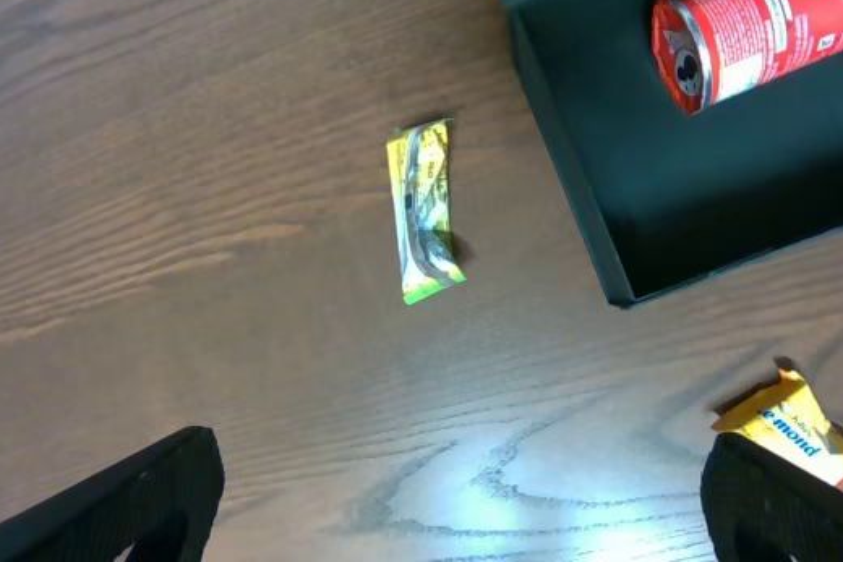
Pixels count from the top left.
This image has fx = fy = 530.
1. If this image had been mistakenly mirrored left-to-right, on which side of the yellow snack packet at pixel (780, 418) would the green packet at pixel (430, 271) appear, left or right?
right
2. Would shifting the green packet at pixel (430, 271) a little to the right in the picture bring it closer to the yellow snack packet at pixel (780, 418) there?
yes
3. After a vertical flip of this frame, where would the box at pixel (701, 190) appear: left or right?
right
